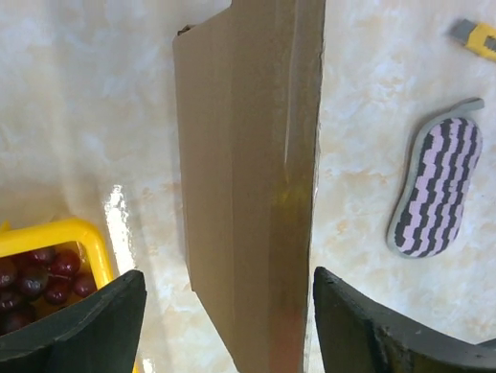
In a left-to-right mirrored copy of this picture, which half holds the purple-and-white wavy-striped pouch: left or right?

left

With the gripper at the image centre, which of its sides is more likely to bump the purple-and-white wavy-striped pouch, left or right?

right

